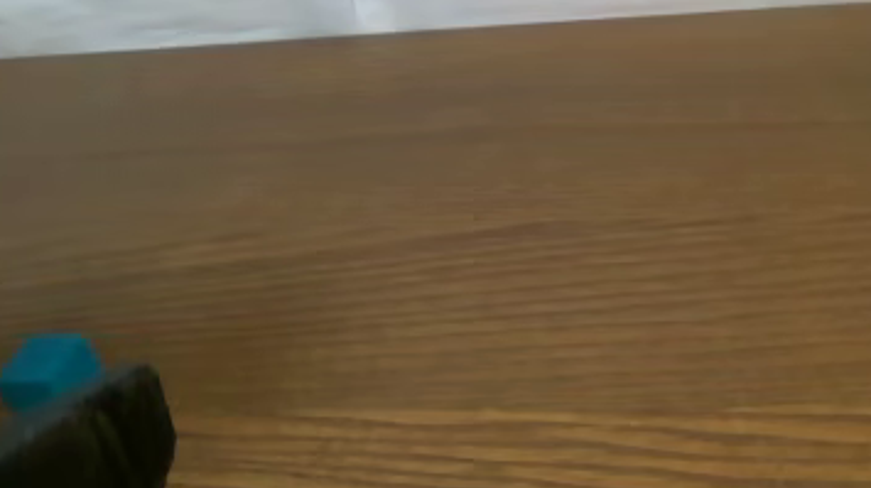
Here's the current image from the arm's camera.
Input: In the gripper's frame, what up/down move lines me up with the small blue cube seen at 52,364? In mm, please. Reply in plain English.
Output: The gripper's vertical error to the small blue cube seen at 52,364, expressed in its own frame, is 158 mm down.
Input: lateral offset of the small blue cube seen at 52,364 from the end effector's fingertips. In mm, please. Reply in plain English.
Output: The side offset from the fingertips to the small blue cube seen at 52,364 works out to 210 mm to the left.
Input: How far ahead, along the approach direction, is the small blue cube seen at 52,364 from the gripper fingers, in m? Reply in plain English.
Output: Projected onto the approach axis, the distance from the fingertips to the small blue cube seen at 52,364 comes to 0.175 m.
